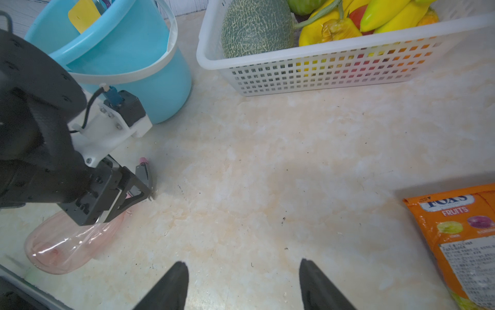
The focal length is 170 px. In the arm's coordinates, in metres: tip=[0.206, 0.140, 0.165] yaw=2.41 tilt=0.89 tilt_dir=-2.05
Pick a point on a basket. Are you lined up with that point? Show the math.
Basket: pixel (387, 57)
Going straight down, the gripper lands at: (278, 250)
Offset right in the image ~ 0.153 m
Offset up in the image ~ 0.206 m
Image right, in the arm's axes = (cos(yaw), sin(yaw)) = (cos(2.41), sin(2.41)) = (-0.744, 0.668)
Image up, in the arm's axes = (-sin(yaw), cos(yaw)) = (-0.668, -0.744)
Move = offset right * image right + offset up * image up = 0.153 * (-0.744, 0.668) + 0.206 * (-0.668, -0.744) = (-0.251, -0.051) m
Goal = tip + move = (0.206, 0.140) + (-0.251, -0.051) = (-0.045, 0.089) m
Length of the move = sqrt((-0.251)**2 + (-0.051)**2) = 0.256 m
Lined up (within 0.02 m)? 0.256 >= 0.02, so no
